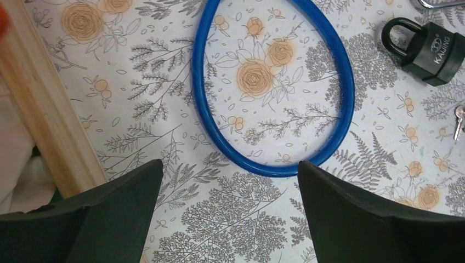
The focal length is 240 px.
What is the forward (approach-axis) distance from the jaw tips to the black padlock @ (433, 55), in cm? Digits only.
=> 14.5
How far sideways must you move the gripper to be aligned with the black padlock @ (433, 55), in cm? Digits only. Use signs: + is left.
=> -21.7
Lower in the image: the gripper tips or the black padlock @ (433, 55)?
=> the gripper tips
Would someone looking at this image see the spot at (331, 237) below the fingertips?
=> yes
